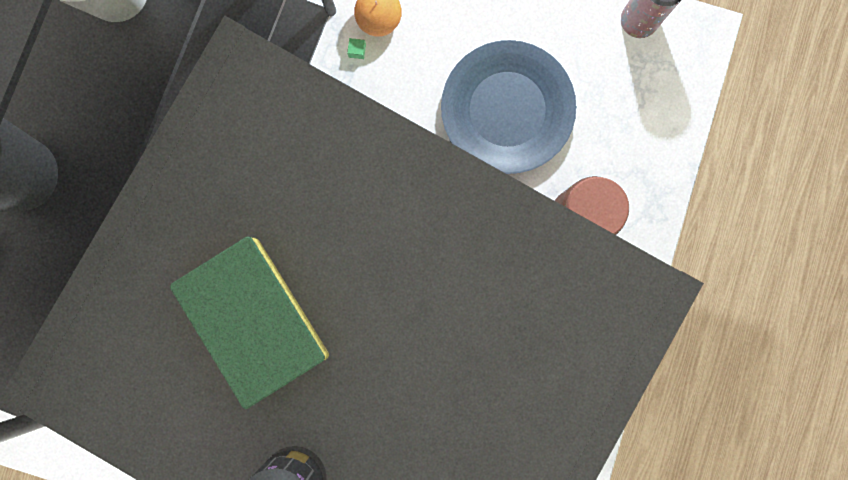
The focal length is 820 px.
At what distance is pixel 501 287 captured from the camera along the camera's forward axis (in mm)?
576

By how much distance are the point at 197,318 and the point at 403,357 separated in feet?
0.47

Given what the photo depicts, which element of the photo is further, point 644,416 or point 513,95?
point 644,416

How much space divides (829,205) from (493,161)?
108.4 centimetres

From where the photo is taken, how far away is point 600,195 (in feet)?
3.17

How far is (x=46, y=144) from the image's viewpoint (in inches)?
26.59

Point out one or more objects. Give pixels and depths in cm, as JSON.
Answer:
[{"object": "plate", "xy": [509, 105], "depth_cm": 110.4}, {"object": "block", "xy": [356, 48], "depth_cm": 109.4}]

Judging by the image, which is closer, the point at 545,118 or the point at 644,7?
the point at 644,7

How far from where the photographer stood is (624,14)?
3.561 feet

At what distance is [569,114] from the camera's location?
1088 mm

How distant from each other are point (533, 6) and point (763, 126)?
3.076 ft

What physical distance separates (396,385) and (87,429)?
8.56 inches

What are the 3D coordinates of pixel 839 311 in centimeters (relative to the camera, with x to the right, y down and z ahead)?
(91.0, 15.7, 180.3)

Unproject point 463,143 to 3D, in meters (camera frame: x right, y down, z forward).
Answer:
(0.052, -0.128, 1.090)

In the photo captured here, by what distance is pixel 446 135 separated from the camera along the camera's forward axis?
1107mm

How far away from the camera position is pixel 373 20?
3.488ft

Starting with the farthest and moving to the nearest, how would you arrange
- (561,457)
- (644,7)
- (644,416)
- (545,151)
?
(644,416) → (545,151) → (644,7) → (561,457)

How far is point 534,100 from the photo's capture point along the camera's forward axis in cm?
110.4
